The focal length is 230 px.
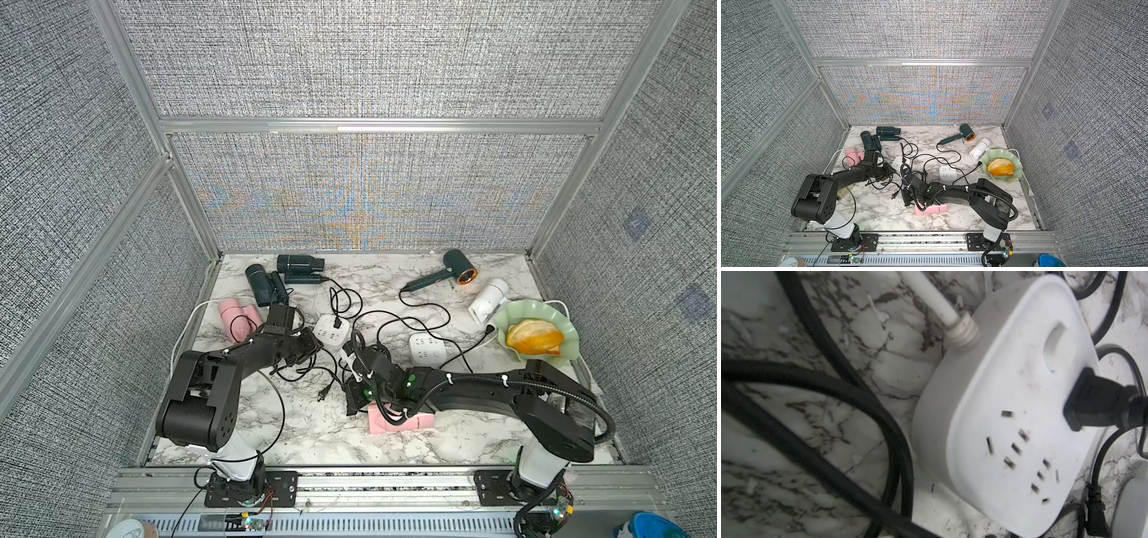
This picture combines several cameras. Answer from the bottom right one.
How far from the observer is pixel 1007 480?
92mm

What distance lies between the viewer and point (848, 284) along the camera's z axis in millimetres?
80

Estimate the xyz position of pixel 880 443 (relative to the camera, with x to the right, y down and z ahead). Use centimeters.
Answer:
(-2.1, 1.5, 9.3)

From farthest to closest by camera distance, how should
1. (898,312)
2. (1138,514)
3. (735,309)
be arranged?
(1138,514), (898,312), (735,309)

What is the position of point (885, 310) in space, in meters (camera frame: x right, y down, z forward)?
(-0.018, -0.032, 0.087)

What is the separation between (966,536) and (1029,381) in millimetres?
87

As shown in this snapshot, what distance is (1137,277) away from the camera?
0.20 metres

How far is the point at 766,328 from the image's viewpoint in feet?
0.23

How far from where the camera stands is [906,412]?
3.84 inches

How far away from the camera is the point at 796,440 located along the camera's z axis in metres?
0.07

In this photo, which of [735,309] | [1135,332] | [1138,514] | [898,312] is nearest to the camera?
[735,309]

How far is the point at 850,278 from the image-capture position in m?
0.08

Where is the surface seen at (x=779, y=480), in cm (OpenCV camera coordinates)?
(-4.9, 2.3, 7.6)

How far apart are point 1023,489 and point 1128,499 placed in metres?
0.24

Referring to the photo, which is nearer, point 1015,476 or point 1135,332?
point 1015,476

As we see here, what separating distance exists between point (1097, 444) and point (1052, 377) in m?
0.15

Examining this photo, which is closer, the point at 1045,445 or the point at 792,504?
the point at 792,504

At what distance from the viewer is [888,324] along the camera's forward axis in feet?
0.29

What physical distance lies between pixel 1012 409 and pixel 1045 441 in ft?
0.09

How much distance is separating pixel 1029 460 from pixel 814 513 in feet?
0.28

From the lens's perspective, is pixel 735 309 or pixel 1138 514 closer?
pixel 735 309

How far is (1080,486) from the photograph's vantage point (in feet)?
0.65

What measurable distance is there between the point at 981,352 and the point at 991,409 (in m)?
0.02
